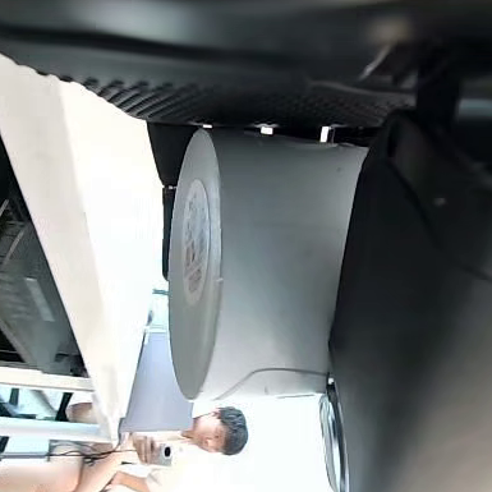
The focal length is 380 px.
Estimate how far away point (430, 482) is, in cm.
6.0
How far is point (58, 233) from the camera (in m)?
0.300
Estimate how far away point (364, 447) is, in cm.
6.3
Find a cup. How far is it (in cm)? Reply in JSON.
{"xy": [254, 284], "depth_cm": 7.1}
